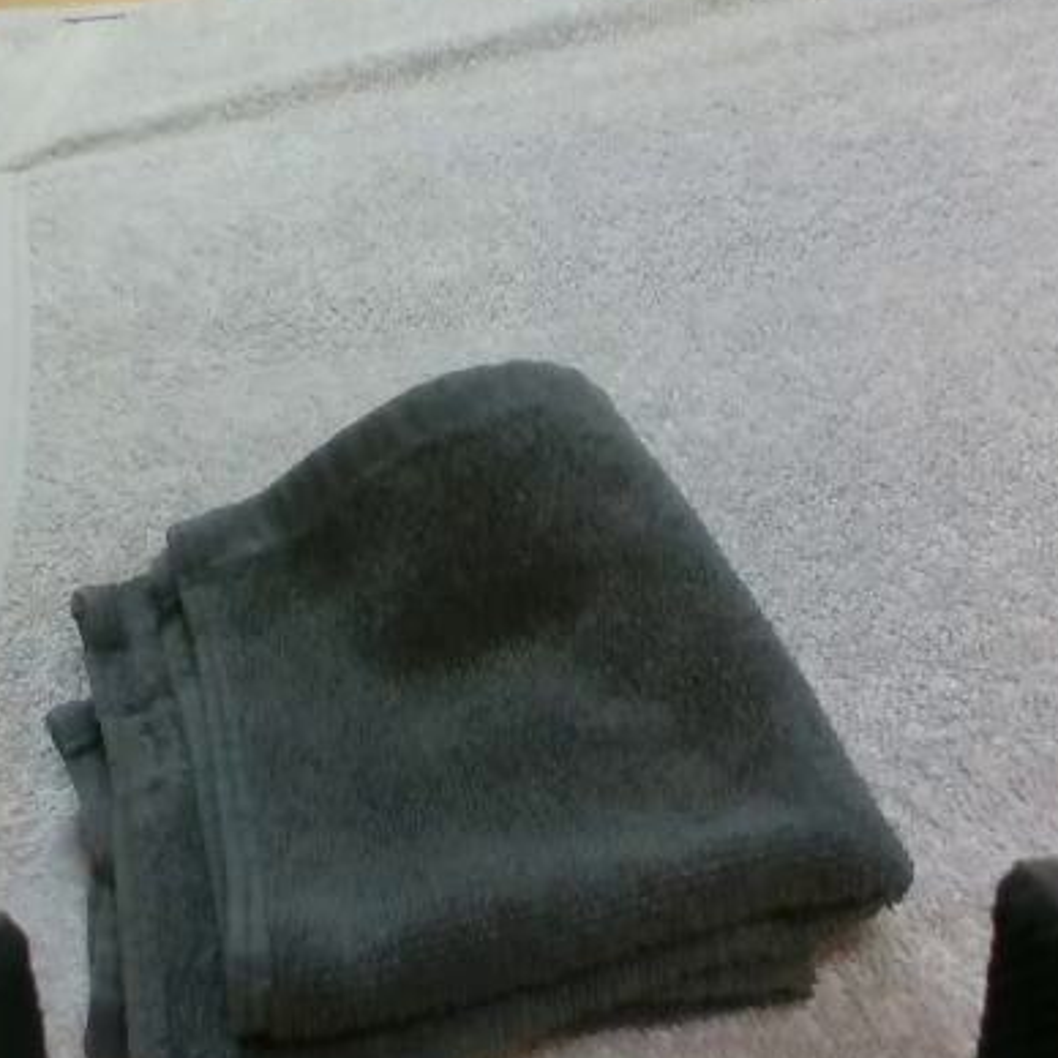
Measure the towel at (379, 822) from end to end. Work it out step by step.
True size ≈ 15.8 cm
Endpoints: (94, 990), (755, 602)
Apparent size = sqrt((755 - 94)^2 + (990 - 602)^2) = 766 px
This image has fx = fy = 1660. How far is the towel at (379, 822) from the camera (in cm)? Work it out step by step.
Distance = focal length * true size / apparent size = 1660 * 15.8 / 766 = 34.2 cm
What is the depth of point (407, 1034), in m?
0.317
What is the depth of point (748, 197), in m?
0.491
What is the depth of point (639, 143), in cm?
51.8
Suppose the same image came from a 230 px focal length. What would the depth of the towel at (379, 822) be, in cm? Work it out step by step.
Distance = focal length * true size / apparent size = 230 * 15.8 / 766 = 4.7 cm
